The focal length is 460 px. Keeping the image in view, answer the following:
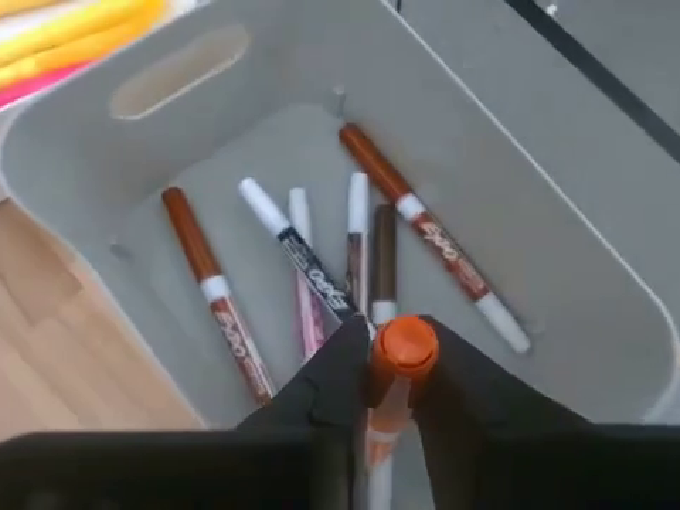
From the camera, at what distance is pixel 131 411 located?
0.196 m

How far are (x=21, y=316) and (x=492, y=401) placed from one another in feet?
0.694

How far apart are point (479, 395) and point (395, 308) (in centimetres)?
14.5

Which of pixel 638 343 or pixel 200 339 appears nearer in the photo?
pixel 638 343

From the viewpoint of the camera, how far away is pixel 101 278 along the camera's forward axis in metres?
0.152

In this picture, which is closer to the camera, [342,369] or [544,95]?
[342,369]

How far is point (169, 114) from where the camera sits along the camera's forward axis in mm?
183

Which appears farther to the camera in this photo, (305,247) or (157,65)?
(305,247)

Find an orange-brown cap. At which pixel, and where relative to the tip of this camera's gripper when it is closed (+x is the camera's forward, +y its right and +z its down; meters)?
(403, 347), offset (-0.019, 0.000, -0.001)

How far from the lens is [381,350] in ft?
0.296

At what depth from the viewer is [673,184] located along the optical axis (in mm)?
1215

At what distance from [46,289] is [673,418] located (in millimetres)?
245

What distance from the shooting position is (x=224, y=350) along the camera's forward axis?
202 millimetres

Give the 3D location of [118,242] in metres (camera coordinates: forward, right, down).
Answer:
(0.210, -0.101, -0.005)

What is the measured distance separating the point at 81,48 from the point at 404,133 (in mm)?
160

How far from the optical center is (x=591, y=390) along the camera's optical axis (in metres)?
0.164

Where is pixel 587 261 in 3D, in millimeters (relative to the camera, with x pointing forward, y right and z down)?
(158, 86, 2)

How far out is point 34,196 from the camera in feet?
0.474
